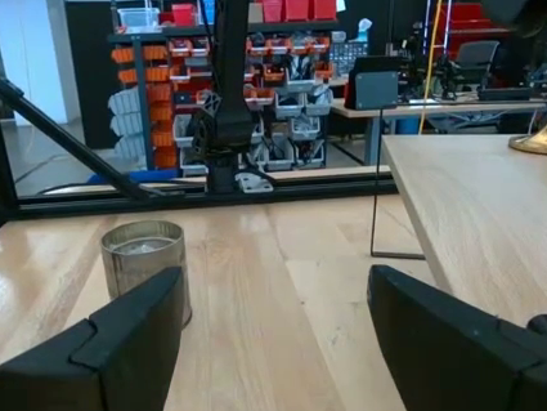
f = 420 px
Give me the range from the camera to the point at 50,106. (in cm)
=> 374.9 cm.
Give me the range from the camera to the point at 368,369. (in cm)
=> 33.9 cm.
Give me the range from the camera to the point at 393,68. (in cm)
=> 215.9 cm.
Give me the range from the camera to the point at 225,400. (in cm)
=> 30.6 cm.
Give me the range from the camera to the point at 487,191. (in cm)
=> 28.6 cm.
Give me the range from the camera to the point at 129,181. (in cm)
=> 66.1 cm.
